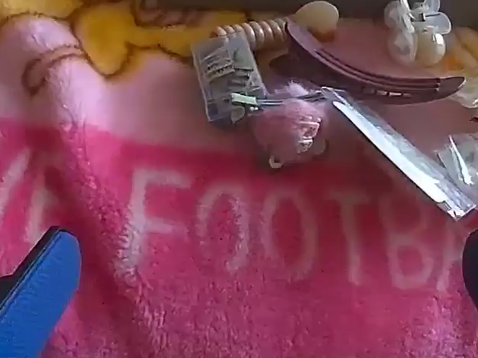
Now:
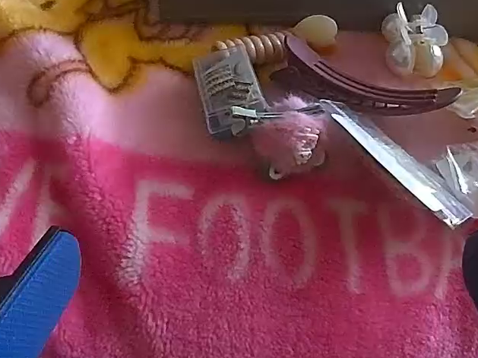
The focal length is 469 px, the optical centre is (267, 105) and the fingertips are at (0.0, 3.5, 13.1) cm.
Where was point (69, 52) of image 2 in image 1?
[64, 38]
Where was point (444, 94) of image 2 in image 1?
[446, 83]
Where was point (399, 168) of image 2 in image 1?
[401, 158]
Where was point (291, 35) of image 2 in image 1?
[291, 21]
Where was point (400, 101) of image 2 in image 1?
[403, 89]
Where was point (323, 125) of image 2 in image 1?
[324, 113]
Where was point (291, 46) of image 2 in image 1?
[292, 33]
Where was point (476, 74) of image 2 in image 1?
out of view
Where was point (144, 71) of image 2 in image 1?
[141, 57]
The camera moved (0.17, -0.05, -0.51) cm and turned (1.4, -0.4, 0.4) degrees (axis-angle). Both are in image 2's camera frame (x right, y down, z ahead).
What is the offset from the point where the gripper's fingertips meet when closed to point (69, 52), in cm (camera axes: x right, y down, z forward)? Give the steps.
Match in image 1: (64, 38)
Lens distortion: too large to triangulate
Depth by eye ~ 25.4 cm
Right of the camera ~ -11.5 cm
Down from the camera ~ -3.0 cm
Offset = (right, down, depth) - fingertips = (-11.5, -3.0, 25.4) - (0.0, 3.5, 13.1) = (-11.5, -6.5, 12.3) cm
Would the fingertips close on that exact spot? no
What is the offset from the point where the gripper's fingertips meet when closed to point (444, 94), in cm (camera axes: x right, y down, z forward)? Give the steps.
Match in image 1: (446, 83)
Lens distortion: small
Without the rotation = (446, 83) rotated by (-1.4, 0.4, -0.4) degrees = (449, 93)
Parallax in x = 449 - 444 = 5 px, too small to triangulate
Depth by eye ~ 24.3 cm
Right of the camera ~ 9.6 cm
Down from the camera ~ -0.6 cm
Offset = (right, down, depth) - fingertips = (9.6, -0.6, 24.3) - (0.0, 3.5, 13.1) = (9.6, -4.1, 11.2) cm
Would the fingertips close on that exact spot? no
